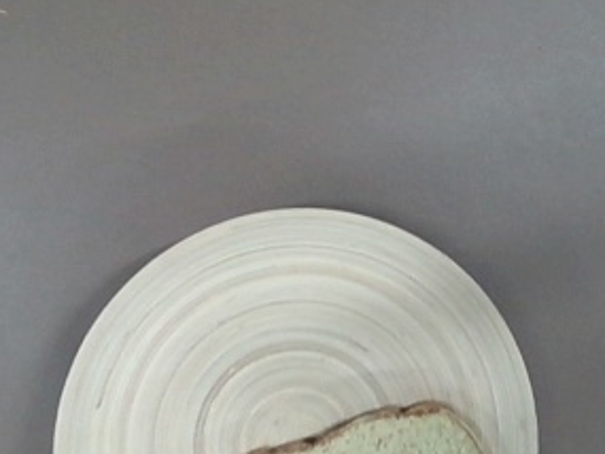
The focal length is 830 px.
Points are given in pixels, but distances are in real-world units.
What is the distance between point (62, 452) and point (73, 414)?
0.024 meters

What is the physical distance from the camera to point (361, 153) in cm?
55.2

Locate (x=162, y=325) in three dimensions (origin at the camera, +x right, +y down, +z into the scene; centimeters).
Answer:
(-8.6, 6.1, 50.0)

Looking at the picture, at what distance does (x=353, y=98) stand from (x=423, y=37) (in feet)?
0.202

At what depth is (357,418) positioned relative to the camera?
524 mm

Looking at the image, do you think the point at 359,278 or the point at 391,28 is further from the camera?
the point at 391,28

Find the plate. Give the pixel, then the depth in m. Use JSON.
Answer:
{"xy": [183, 378], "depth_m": 0.511}

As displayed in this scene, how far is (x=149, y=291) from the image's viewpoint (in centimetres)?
49.2

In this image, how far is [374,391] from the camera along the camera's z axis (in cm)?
53.7

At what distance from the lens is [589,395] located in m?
0.574

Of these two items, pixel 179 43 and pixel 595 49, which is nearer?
pixel 179 43

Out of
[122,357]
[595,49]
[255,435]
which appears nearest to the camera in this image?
[122,357]

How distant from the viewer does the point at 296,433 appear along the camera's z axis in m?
0.531

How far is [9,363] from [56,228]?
0.297 feet

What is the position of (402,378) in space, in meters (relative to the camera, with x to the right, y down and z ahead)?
(0.066, 0.101, 0.536)

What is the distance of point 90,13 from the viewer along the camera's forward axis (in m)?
0.523

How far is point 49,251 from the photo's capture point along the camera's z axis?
51.5 centimetres

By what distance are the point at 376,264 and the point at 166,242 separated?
0.441 ft
